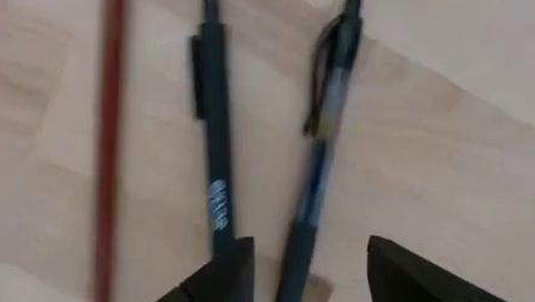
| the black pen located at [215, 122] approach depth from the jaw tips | 4.5 centimeters |
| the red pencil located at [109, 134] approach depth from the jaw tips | 4.6 centimeters |
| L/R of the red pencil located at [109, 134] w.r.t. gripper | left |
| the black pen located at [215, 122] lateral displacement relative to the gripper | left: 3.1 centimeters |
